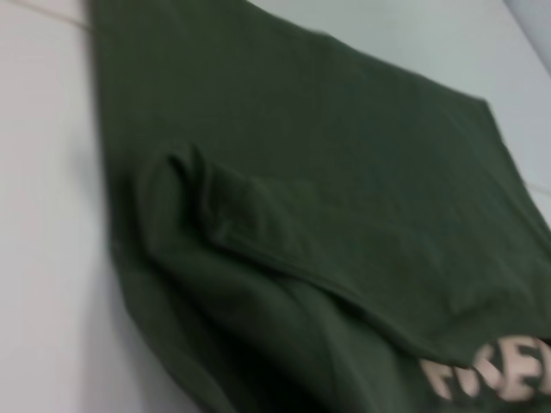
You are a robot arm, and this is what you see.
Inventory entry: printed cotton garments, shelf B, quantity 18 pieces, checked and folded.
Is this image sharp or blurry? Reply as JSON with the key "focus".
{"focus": "blurry"}
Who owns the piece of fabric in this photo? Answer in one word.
Unknown
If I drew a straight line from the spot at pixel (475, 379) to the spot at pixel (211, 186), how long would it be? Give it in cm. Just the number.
22.7
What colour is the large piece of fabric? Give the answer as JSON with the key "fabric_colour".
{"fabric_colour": "dark green"}
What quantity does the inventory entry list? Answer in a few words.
18 pieces
